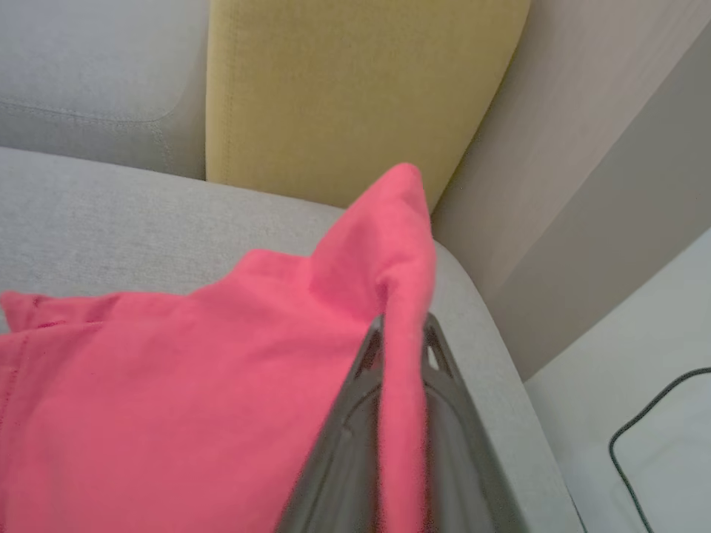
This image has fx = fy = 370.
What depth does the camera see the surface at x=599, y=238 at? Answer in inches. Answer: Somewhere near 15.0 in.
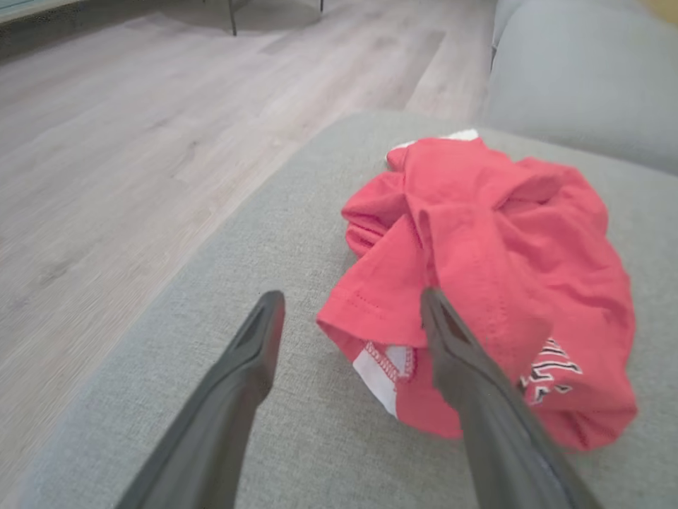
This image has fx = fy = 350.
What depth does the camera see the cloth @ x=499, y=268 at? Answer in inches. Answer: Somewhere near 4.3 in.
